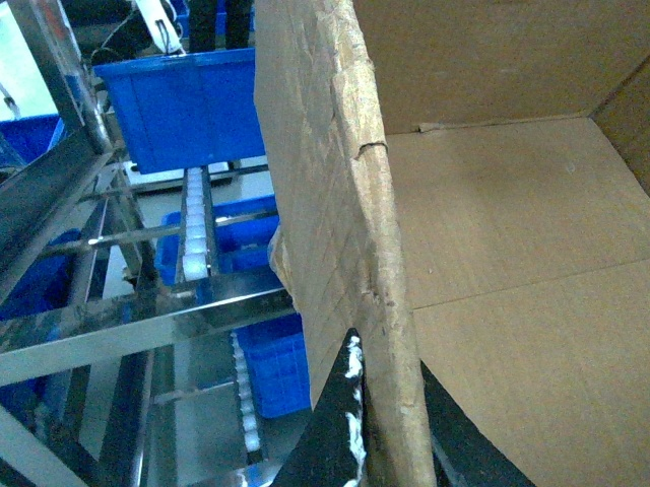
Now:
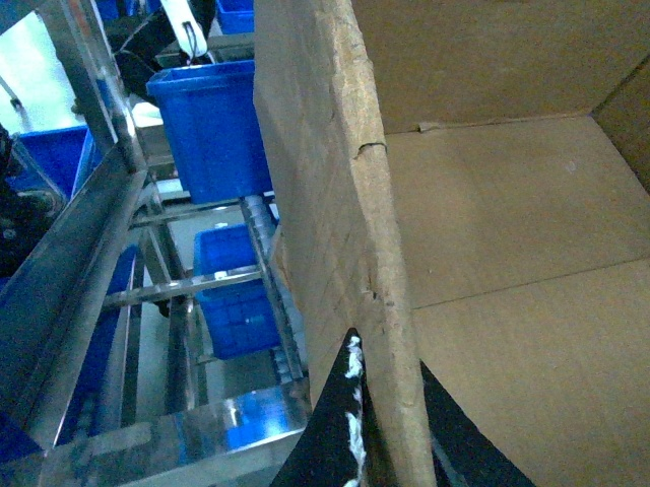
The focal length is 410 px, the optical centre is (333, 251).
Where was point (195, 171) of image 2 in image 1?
[141, 149]
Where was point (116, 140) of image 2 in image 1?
[83, 124]
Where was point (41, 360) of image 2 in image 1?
out of view
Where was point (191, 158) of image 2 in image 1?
[137, 136]
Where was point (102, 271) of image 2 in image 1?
[51, 229]
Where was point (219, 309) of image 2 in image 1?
hidden
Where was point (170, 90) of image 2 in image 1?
[115, 73]
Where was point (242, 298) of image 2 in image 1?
hidden
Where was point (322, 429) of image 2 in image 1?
on the gripper
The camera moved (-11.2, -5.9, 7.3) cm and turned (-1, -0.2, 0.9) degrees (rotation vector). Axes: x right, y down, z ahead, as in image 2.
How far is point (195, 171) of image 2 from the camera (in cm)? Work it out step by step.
In image 1: (141, 149)
Lens distortion: small
Corrected for the turn = (141, 149) rotated by (1, 0.2, -0.9) degrees = (140, 145)
Disparity in x = 140 − 195 = -55 px
Pixels from centre = 140 − 333 = -193 px
Depth = (focal length × move right − pixels from centre × move ahead) ÷ disparity = (410 × (-11.2) − (-193) × 7.3) ÷ (-55) = (-4592 − (-1408.9)) ÷ (-55) = -3183.1 ÷ (-55) = 57.9 cm
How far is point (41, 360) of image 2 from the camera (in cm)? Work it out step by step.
In image 1: out of view, so can't triangulate
Estimated depth ≈ 36.9 cm
